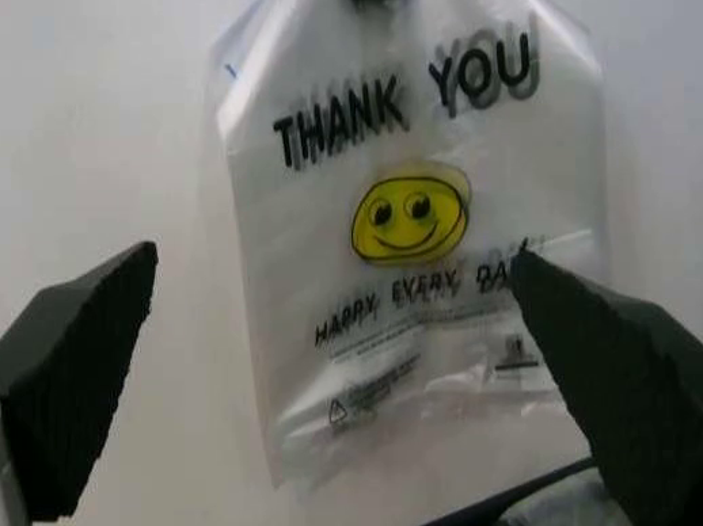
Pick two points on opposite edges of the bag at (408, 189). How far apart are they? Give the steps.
Real size ≈ 31.0 cm
Opposite edges: (237, 218), (603, 157)
Size in pixels = √((603 - 237)² + (218 - 157)²) = 371 px
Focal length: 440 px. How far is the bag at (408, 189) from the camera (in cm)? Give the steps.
Distance from the camera = focal length · real size / size in pixels = 440 · 31.0 / 371 = 36.8 cm
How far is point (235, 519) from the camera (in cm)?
49.8
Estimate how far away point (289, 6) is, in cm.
34.8
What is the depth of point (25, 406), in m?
0.071
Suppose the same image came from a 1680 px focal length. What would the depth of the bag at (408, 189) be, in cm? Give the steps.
Distance from the camera = focal length · real size / size in pixels = 1680 · 31.0 / 371 = 140.4 cm
